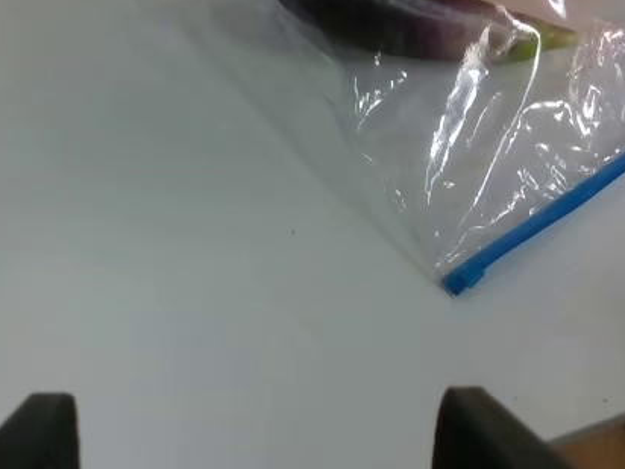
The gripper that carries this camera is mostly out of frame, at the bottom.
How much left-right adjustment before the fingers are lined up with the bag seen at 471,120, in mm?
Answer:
127 mm to the right, roughly.
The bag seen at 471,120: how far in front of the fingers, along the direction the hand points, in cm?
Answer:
Roughly 38.2 cm ahead of the tips.
